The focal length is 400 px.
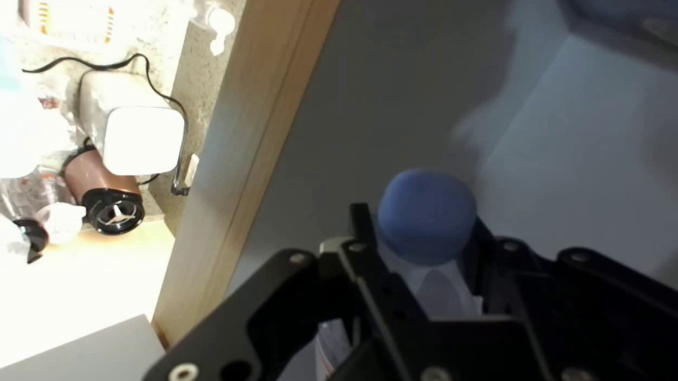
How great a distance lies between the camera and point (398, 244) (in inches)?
5.93

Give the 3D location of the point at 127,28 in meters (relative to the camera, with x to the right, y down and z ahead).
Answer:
(-0.384, -0.294, 0.729)

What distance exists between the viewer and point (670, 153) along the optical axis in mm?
313

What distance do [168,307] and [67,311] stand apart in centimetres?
47.5

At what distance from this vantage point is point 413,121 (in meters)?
0.273

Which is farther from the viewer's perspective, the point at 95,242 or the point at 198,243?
the point at 95,242

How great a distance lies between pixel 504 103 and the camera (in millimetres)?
358

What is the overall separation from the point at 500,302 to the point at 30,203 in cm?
81.1

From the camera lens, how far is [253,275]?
0.111 m

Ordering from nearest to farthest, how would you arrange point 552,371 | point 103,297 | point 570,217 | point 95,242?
point 552,371
point 570,217
point 103,297
point 95,242

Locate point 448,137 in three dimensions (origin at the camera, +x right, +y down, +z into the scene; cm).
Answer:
(9.0, -4.3, 32.6)

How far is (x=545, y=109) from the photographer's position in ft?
1.224

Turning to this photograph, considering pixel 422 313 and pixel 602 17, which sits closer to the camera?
pixel 422 313

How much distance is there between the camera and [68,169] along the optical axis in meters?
0.781

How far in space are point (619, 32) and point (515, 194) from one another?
15.9 cm

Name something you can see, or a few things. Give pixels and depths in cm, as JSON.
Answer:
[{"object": "cap", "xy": [428, 216], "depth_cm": 15.0}]

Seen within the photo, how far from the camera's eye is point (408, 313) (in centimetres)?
9.0

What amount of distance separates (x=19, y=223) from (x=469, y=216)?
0.696m
